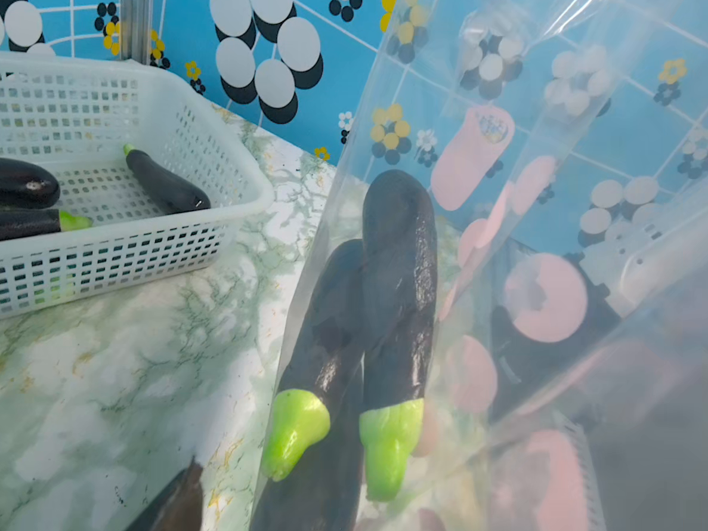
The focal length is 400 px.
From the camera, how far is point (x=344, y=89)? The camera is 71.5 centimetres from point (x=344, y=89).
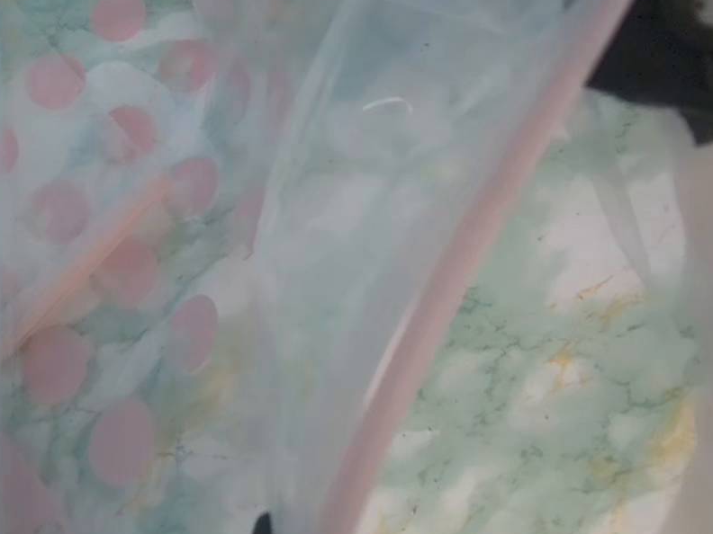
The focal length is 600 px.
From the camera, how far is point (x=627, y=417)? The camera is 24.6 centimetres from point (x=627, y=417).
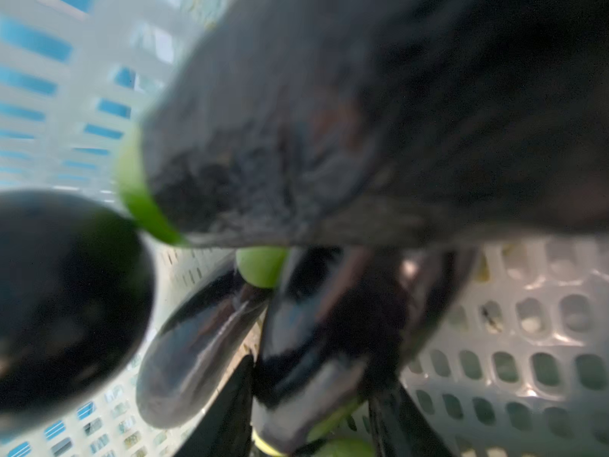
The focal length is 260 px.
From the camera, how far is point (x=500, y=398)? The camera is 9.0 centimetres from point (x=500, y=398).
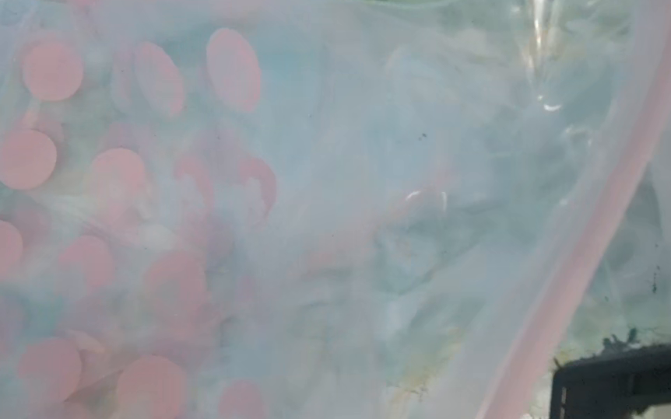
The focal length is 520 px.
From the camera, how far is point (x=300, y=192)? The camera is 25.0 centimetres from point (x=300, y=192).
